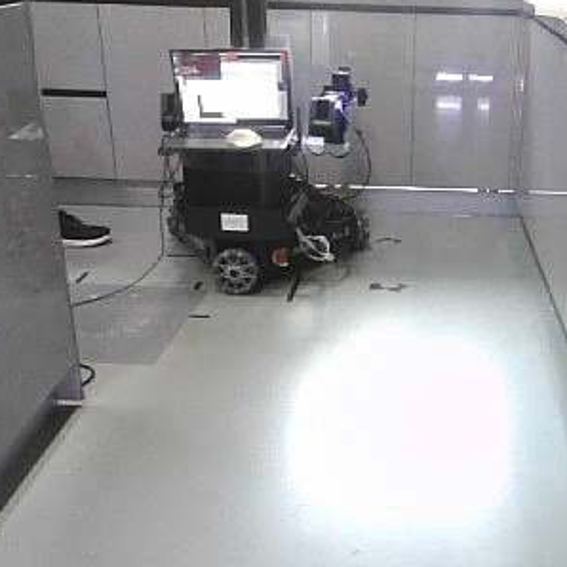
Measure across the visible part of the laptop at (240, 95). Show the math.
Physical size ~ 34.2 cm
Opposite edges: (179, 95), (290, 95)
Size in pixels = 290 - 179 = 111 px
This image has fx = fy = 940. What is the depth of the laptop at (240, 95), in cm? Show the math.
Depth = focal length * physical size / size in pixels = 940 * 34.2 / 111 = 289.6 cm
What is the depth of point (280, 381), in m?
2.387
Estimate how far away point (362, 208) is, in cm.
392.8
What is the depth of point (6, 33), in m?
1.761
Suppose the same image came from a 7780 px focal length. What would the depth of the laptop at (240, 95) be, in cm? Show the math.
Depth = focal length * physical size / size in pixels = 7780 * 34.2 / 111 = 2397.1 cm
